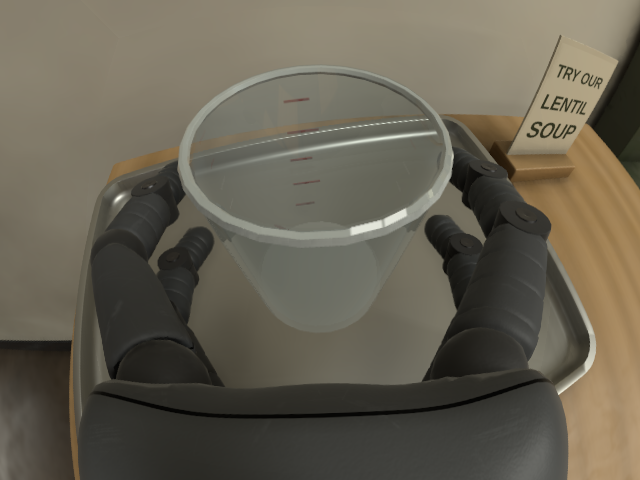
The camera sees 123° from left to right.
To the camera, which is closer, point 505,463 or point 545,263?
point 505,463

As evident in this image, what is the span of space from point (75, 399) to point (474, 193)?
0.768 feet

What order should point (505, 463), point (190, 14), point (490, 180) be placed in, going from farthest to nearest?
point (190, 14) > point (490, 180) > point (505, 463)

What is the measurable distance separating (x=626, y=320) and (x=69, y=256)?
90.1 centimetres

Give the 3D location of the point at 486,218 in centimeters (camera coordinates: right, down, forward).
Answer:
(5.2, -0.7, 8.3)

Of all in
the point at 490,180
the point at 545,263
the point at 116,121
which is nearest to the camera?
the point at 545,263

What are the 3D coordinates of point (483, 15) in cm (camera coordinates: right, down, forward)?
(20.5, -28.2, 25.9)

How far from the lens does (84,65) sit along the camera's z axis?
0.735ft

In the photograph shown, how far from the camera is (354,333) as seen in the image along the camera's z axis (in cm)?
16.4

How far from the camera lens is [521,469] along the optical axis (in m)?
0.022

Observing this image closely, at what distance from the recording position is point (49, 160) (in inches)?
12.04

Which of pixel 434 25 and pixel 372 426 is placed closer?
pixel 372 426

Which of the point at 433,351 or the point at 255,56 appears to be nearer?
the point at 433,351

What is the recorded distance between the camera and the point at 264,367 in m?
0.154

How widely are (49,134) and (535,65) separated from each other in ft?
2.370

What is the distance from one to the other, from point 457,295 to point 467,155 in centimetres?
5.7

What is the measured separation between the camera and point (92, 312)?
0.162 meters

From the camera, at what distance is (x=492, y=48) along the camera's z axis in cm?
30.0

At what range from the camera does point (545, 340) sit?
0.153 meters

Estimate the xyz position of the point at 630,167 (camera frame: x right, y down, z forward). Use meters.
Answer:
(0.673, -0.157, 0.378)

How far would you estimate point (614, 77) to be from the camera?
1.049 feet

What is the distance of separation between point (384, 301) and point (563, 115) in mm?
233

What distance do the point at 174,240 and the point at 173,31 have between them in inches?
8.97
